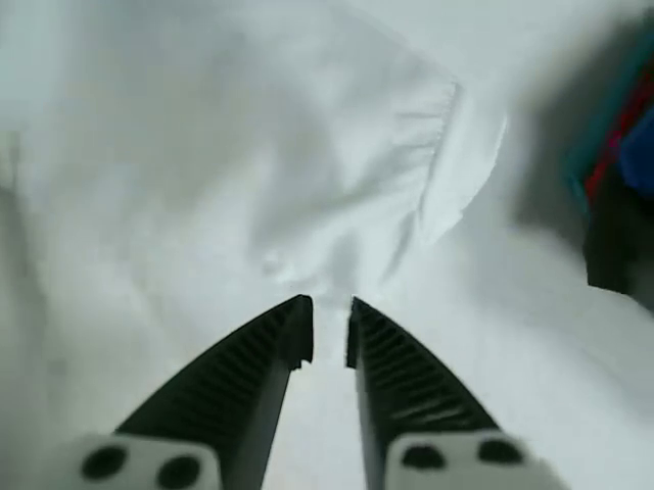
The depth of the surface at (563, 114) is 9.2 inches.
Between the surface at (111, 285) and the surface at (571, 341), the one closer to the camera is the surface at (111, 285).
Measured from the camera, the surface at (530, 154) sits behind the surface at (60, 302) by 1.3 inches.
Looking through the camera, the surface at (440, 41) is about 8.8 inches away.
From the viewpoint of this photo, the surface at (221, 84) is 8.2 inches away.
